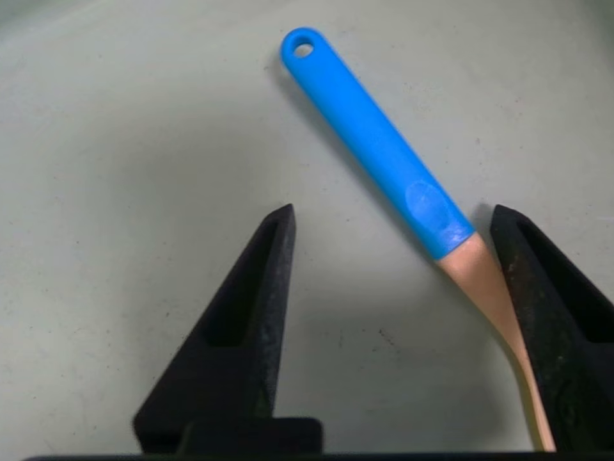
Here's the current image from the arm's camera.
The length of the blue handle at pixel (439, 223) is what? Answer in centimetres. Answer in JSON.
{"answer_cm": 8.1}

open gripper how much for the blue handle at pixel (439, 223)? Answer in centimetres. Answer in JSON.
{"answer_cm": 1.4}

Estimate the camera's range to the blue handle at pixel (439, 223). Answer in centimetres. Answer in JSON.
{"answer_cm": 11.7}

